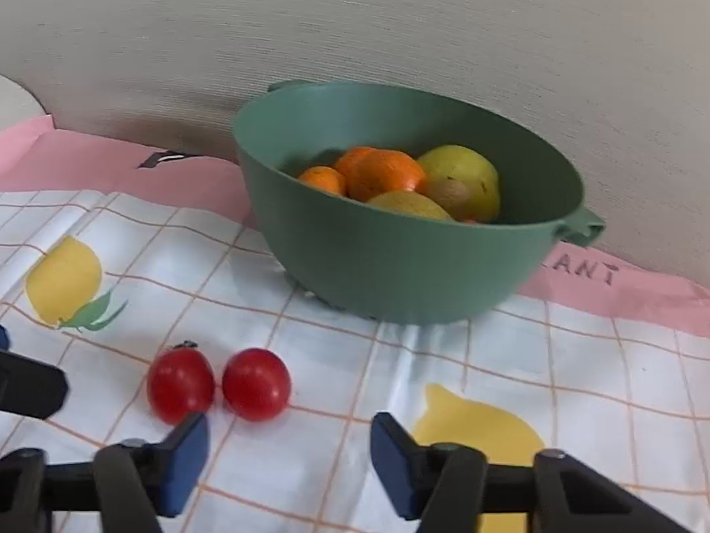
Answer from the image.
Would the stemless tomato near (256,383) have to move leftward in the image to sit directly above or below the small brownish fruit near (452,190)?
A) no
B) yes

A

Mirror the photo across its vertical centre line. From the stemless tomato near (256,383), which way is the small brownish fruit near (452,190) now, left or right?
A) left
B) right

A

Treated as a south-up map, would the stemless tomato near (256,383) lie to the south of the small brownish fruit near (452,190)?
A) yes
B) no

B

